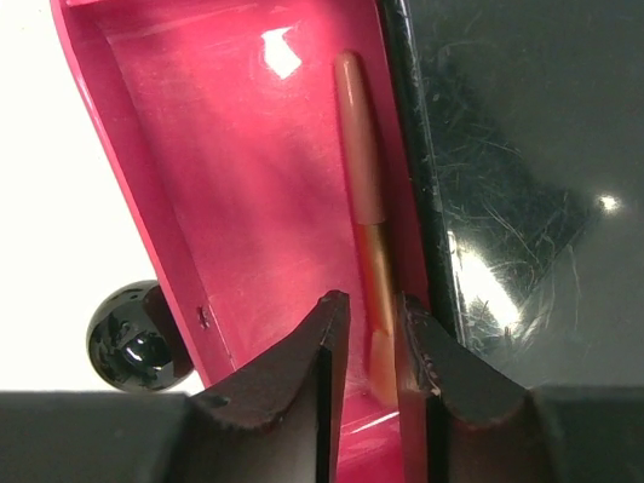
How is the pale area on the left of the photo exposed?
It is so bright that it looks almost pure white, with no detail showing.
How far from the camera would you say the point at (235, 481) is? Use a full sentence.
The point at (235, 481) lies at roughly 5.3 centimeters from the camera.
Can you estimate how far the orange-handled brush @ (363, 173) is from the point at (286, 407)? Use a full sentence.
The real-world distance between the point at (286, 407) and the orange-handled brush @ (363, 173) is approximately 9.9 centimeters.
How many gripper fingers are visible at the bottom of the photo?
Two gripper fingers are visible.
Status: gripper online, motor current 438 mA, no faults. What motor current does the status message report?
The reported motor current is 438 mA.
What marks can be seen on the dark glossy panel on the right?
It is covered in fine scratches and scuffs.
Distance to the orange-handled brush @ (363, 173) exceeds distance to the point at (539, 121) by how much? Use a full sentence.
The difference in camera distance, the orange-handled brush @ (363, 173) minus the point at (539, 121), is 4.0 centimeters.
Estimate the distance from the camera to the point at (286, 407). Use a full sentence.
From the viewpoint of this photo, the point at (286, 407) is 6.6 centimeters away.
